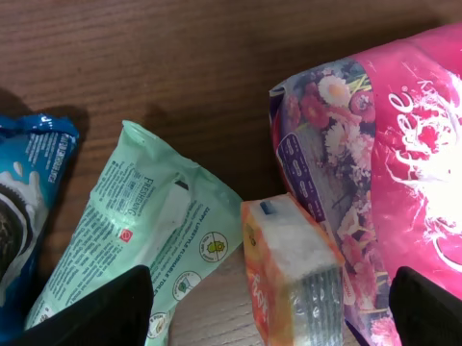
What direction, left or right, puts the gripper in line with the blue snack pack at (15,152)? Left.
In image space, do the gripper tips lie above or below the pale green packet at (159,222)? Below.
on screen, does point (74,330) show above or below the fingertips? Below.
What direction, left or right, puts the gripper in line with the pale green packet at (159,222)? Left.
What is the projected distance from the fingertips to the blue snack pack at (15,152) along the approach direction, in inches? Approx. 2.4 in.
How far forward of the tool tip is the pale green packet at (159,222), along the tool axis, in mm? Approx. 43 mm.
